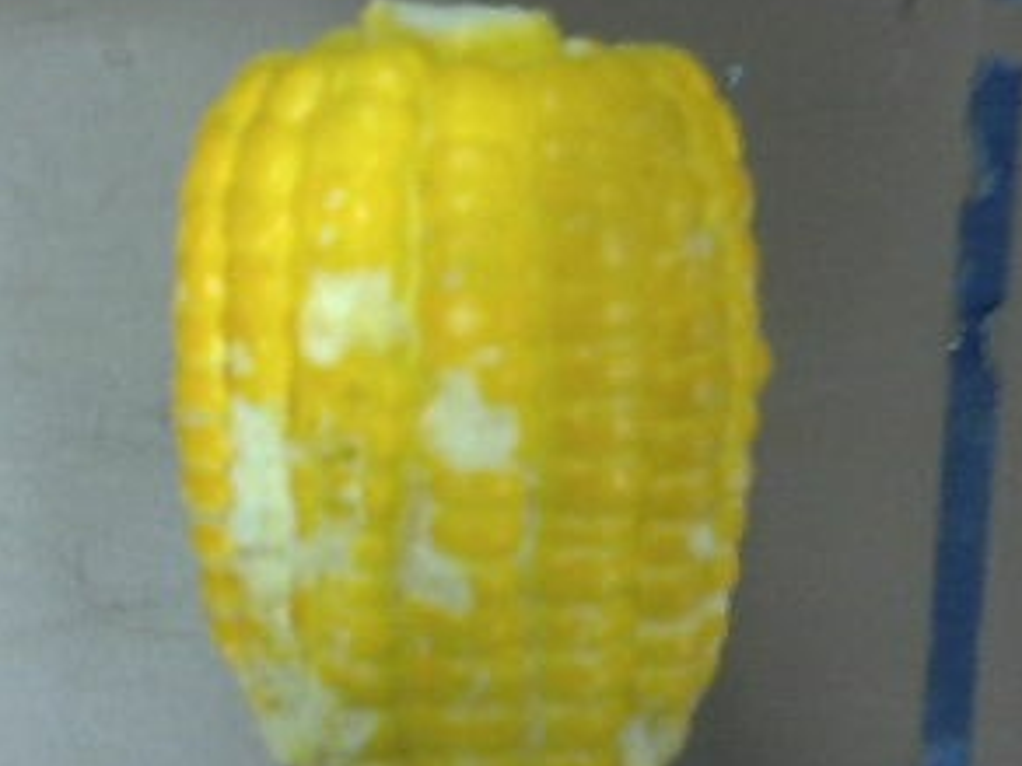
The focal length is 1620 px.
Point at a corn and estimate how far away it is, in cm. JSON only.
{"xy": [474, 351], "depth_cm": 11.7}
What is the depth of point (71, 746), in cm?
31.8
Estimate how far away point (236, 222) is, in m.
0.126
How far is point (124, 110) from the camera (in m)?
0.294
